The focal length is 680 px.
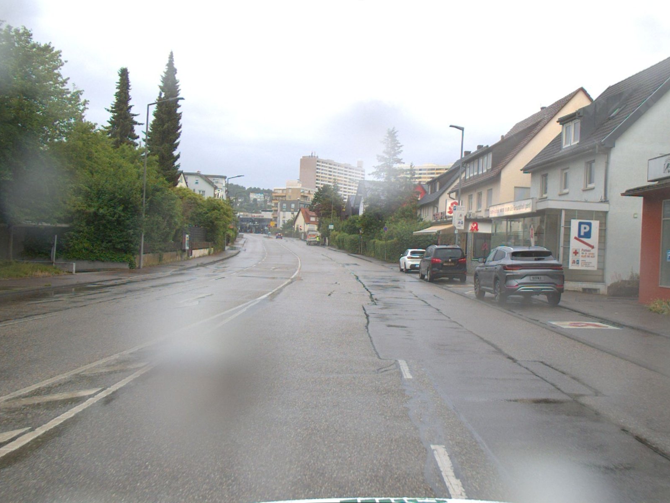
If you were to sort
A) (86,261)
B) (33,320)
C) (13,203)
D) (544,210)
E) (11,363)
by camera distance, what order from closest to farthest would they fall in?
1. (11,363)
2. (33,320)
3. (13,203)
4. (544,210)
5. (86,261)

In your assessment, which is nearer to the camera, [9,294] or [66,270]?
[9,294]

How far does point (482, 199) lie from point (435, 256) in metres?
18.4

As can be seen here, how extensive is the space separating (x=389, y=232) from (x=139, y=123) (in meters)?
30.5

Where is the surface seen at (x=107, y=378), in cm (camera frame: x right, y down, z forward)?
(-265, 141, 799)

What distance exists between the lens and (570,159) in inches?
1282

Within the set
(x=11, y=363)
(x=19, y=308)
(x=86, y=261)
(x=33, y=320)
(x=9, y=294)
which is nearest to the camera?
(x=11, y=363)

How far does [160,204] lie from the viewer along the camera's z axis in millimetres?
38237

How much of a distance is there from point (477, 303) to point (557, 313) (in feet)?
11.8

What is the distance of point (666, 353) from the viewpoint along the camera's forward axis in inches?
418

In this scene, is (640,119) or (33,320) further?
(640,119)

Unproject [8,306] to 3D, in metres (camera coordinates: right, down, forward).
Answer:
(-7.62, 1.23, 16.09)

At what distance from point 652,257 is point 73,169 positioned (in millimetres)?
21146

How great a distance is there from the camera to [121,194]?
34.9 meters

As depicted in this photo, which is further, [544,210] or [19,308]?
[544,210]

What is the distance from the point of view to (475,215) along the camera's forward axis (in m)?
50.2

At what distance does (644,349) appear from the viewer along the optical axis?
10833 millimetres

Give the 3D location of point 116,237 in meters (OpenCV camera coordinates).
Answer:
(-11.16, -0.69, 35.01)

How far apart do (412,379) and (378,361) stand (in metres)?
1.31

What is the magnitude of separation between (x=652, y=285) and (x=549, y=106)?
32111 mm

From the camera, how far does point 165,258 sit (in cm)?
4220

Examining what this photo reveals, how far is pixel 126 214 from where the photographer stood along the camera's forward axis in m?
35.2

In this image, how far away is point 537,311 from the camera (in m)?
17.4
